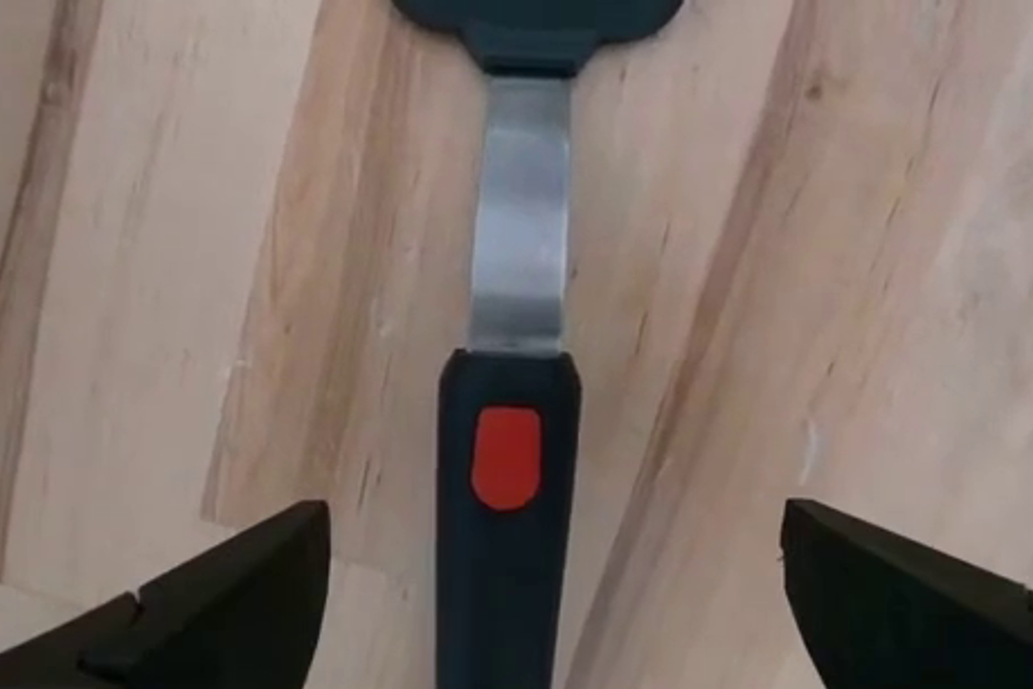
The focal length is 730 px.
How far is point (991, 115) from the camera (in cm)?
14.9
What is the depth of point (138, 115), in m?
0.151
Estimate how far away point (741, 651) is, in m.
0.167
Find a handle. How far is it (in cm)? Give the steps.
Location: (511, 395)
Edges: (436, 580), (560, 583)
Size in the image = sqrt((560 - 436)^2 + (583 - 580)^2) = 124 px
Physical size ≈ 2.4 cm
Depth = focal length * physical size / size in the image = 730 * 2.4 / 124 = 14.1 cm
